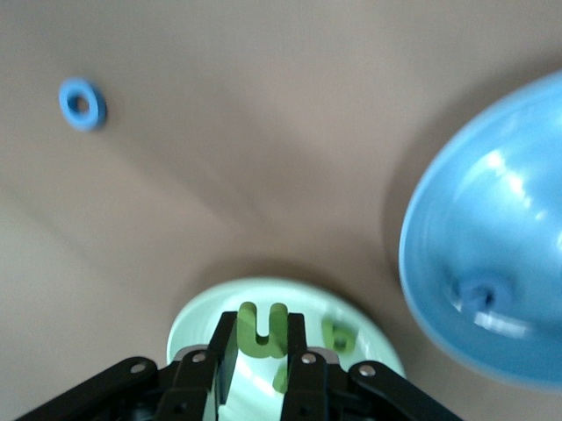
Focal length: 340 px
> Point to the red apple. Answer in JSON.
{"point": null}
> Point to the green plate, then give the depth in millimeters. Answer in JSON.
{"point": [202, 320], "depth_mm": 271}
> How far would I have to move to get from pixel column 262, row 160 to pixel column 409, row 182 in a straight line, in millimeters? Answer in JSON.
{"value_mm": 98}
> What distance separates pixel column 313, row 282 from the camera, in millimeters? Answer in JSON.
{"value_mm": 259}
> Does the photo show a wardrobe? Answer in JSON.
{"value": false}
